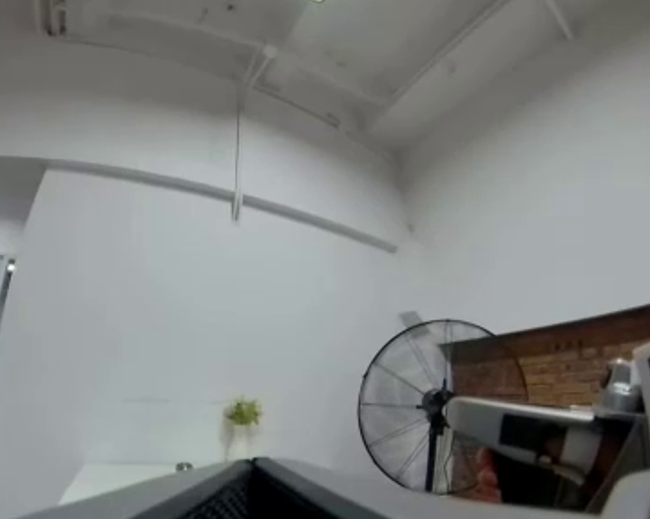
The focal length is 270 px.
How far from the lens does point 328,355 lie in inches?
57.71

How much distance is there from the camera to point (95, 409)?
0.685m

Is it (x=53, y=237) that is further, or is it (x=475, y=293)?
(x=475, y=293)

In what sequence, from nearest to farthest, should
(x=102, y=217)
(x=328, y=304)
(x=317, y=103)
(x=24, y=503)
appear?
(x=24, y=503)
(x=102, y=217)
(x=328, y=304)
(x=317, y=103)

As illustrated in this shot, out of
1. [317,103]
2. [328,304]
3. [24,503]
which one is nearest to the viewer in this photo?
[24,503]

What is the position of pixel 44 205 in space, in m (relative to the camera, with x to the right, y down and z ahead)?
(-1.234, -0.352, 0.860)

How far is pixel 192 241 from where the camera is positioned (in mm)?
1241

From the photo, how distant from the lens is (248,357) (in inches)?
46.52

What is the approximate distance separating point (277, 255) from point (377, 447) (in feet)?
3.540

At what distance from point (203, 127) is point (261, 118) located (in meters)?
0.449

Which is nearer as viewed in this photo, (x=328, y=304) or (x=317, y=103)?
(x=328, y=304)

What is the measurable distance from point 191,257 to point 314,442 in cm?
113.8

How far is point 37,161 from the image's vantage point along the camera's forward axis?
87.9cm

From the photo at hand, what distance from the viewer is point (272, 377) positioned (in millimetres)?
1213

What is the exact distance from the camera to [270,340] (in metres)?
1.283

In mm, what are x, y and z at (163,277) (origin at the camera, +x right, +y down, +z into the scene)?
(-711, 54, 1083)

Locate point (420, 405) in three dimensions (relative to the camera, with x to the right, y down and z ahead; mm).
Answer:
(489, 657, 1194)

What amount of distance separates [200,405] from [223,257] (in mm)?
732

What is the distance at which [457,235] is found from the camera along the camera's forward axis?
192.6cm

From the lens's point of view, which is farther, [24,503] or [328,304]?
[328,304]

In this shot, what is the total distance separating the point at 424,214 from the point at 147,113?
1996 mm

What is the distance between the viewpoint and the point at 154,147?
126.9 centimetres

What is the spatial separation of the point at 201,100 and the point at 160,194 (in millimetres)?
793
